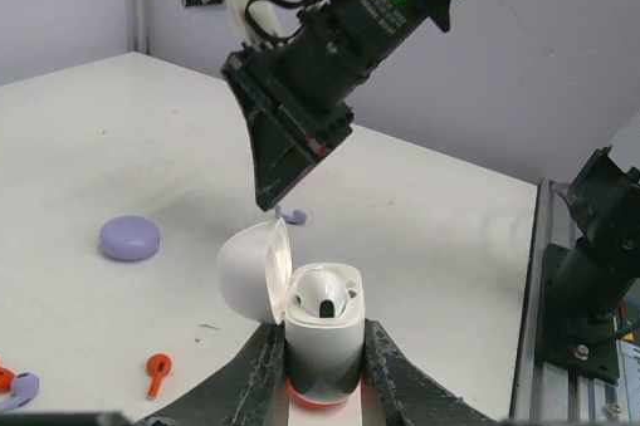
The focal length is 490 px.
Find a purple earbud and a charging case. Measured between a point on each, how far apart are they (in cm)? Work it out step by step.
Purple earbud: pixel (25, 386), depth ≈ 30.1 cm
Charging case: pixel (257, 283), depth ≈ 12.2 cm
Gap across the image ≈ 18.1 cm
Depth gap = 30.1 - 12.2 = 17.9 cm
Straight-line distance = √(gap across the image² + depth gap²) = √(18.1² + 17.9²) = 25.5 cm
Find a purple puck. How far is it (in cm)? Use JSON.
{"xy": [128, 236], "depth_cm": 41.9}
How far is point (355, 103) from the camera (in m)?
0.788
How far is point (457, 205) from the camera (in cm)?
61.6
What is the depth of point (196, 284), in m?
0.415
